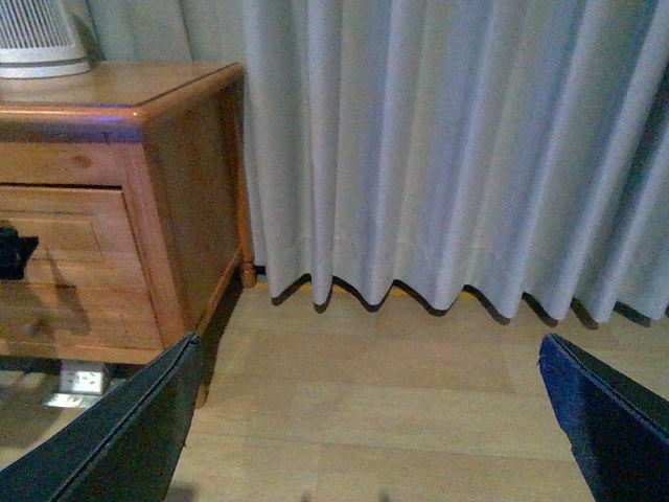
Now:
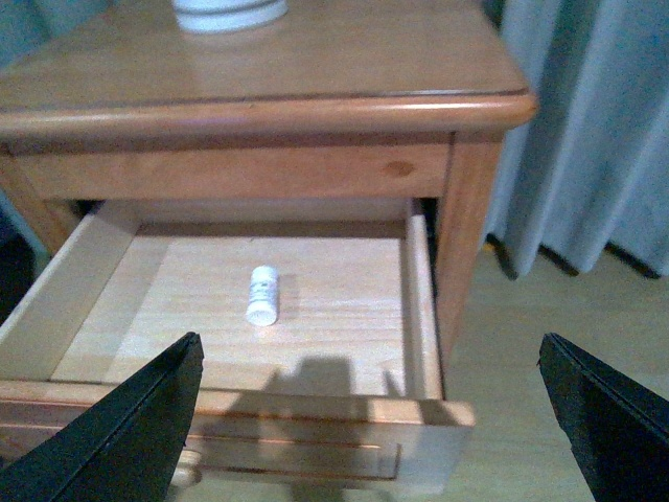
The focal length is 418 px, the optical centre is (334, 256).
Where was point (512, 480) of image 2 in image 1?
out of view
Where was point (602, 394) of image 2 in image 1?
on the gripper
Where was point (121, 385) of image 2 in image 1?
on the gripper
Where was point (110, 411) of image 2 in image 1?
on the gripper
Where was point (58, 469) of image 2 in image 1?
on the gripper
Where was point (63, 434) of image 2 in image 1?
on the gripper
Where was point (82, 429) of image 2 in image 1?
on the gripper
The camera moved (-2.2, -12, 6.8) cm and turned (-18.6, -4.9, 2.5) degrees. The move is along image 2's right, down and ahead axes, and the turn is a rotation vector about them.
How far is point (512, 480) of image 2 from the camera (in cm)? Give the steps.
Match in image 1: out of view, so can't triangulate
Estimated depth ≈ 53.5 cm
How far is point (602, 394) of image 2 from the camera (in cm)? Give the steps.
Match in image 1: it moves with the camera, so can't triangulate
Estimated depth ≈ 8.0 cm
